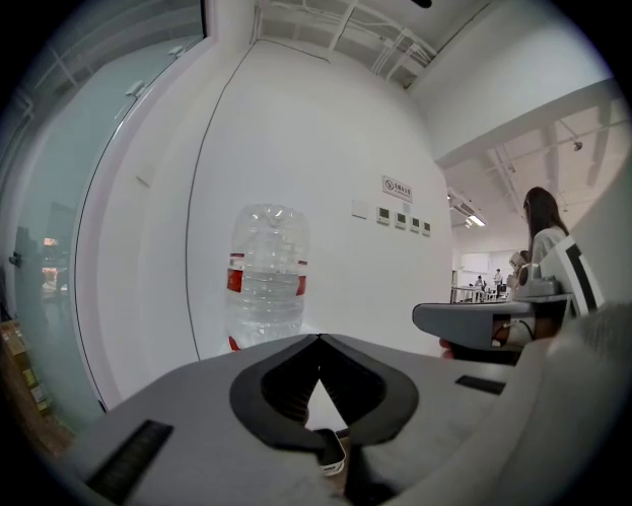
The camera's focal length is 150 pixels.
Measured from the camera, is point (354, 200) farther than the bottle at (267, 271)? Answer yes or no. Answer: yes
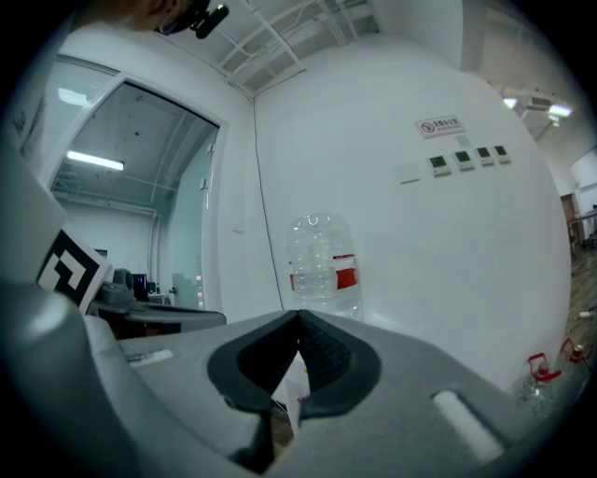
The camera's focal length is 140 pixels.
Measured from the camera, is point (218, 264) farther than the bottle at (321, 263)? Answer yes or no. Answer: yes
